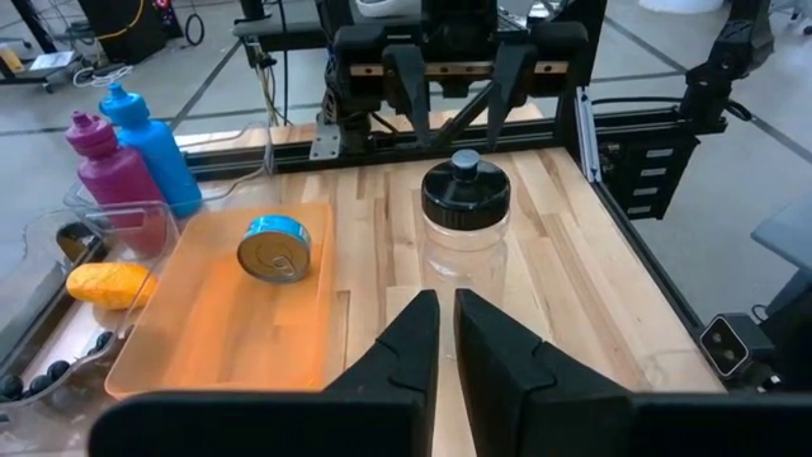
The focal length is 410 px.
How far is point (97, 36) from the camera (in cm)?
368.2
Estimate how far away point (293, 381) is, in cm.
41.7
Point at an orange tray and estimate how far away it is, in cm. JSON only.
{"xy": [230, 334], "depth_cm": 46.8}
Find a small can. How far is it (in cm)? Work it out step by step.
Location: (274, 245)
Endpoints: (237, 248), (310, 248)
Span in pixels = 310 − 237 = 73 px
Physical span ≈ 8.3 cm
Distance = focal length × physical span / span in pixels = 410 × 8.3 / 73 = 46.6 cm
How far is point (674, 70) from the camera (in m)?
2.939
